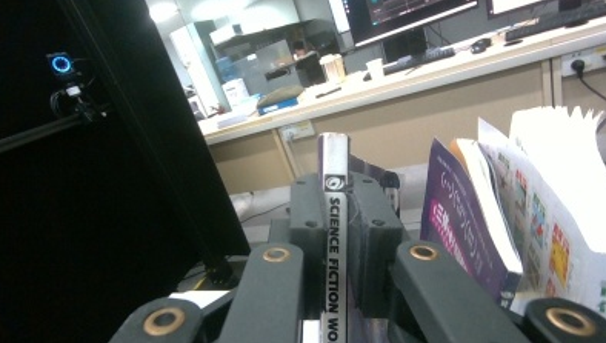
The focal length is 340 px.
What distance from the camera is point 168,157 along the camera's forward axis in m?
1.521

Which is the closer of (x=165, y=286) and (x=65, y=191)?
(x=65, y=191)

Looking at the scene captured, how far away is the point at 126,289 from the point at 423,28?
190.3 centimetres

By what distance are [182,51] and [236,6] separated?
103.4 cm

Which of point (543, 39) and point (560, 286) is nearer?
point (560, 286)

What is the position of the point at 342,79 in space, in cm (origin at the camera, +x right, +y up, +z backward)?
(21.0, 49.5, -180.9)

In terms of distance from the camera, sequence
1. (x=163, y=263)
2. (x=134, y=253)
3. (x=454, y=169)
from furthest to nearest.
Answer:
(x=163, y=263) → (x=134, y=253) → (x=454, y=169)

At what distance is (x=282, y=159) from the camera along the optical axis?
177.5 cm

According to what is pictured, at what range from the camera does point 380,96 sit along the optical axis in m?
1.444

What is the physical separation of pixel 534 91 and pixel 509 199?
1313 millimetres

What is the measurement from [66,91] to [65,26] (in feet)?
0.928

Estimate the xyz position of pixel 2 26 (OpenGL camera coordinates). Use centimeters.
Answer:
(-103.1, 49.6, -114.5)

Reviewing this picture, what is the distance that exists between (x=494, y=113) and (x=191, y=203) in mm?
1393

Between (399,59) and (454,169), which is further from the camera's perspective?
(399,59)

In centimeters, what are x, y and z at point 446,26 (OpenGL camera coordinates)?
(77.2, 77.6, -180.4)

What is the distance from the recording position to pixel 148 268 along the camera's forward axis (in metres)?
1.523

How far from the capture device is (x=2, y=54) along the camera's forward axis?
3.717 feet

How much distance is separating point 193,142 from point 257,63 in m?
3.515

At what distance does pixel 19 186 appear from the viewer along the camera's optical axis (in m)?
1.113

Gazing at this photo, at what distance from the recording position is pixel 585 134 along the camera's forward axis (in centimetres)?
21.6

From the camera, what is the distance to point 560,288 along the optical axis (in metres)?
0.170

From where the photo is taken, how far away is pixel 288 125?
5.457ft

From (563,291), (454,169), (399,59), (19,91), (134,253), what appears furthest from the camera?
(399,59)
